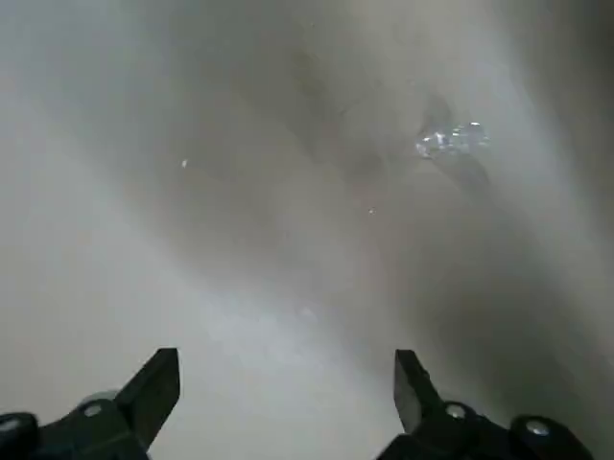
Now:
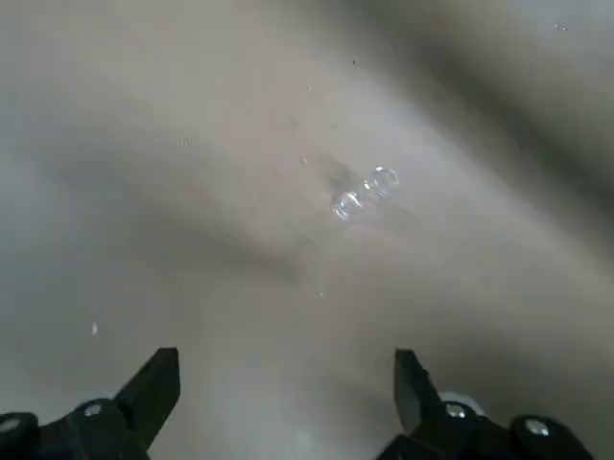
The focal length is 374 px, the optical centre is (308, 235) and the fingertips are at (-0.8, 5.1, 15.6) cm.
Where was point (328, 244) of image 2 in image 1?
[397, 172]
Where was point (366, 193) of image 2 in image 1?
[452, 139]
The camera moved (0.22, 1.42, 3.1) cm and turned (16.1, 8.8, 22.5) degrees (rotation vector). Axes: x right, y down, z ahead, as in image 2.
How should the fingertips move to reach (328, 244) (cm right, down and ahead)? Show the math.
Match in image 1: (397, 172)
Lens distortion: small
Without the rotation = (397, 172) rotated by (-16.1, -8.8, -22.5) degrees = (329, 258)
Parallax in y = 258 − 244 = 14 px
Pixels from centre = 258 − 235 = 23 px
Depth = (focal length × move down − pixels from centre × move ahead) / parallax = (374 × 1.42 − 23 × 3.1) / 14 = (531.08 − 71.3) / 14 = 459.78 / 14 = 32.8 cm
Right of the camera = (x − centre x) × depth / focal length = (328 − 308) × 32.8 / 374 = 1.8 cm
Down from the camera = (y − centre y) × depth / focal length = (244 − 235) × 32.8 / 374 = 0.8 cm
From the fingertips = (right, down, depth) − fingertips = (1.8, 0.8, 32.8) − (-0.8, 5.1, 15.6) = (2.6, -4.3, 17.2) cm
Would closing now pinch that exact spot? no
